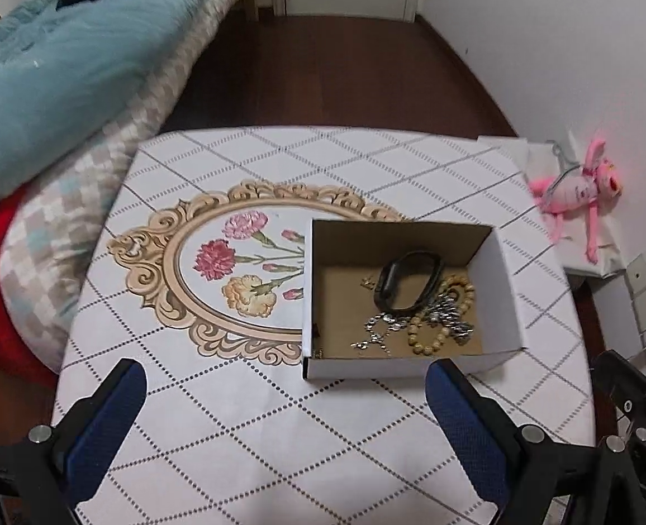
- Tell me how far into the scene the white cardboard box at (502, 284) sits, measured from the camera. Report lengths in cm. Return JSON.
- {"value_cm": 27.8}
- From the flower medallion at (226, 267), how far is the white cardboard box at (502, 284) (cm)? Return JSON.
- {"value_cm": 26.7}
- I want to know how far the surface at (15, 264) is from the blue quilt at (19, 94). Report lengths in cm. Return JSON.
- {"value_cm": 23.1}
- How far does the flower medallion at (226, 267) lie from the point of view of this shot (cm)? Return JSON.
- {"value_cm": 33.8}
- Let me know the depth of the black wristband at (410, 280). Report lengths in cm. Return JSON.
- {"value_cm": 34.0}
- is the camera less than 50cm away from the white cloth at (259, 441)
Return JSON.
- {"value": true}
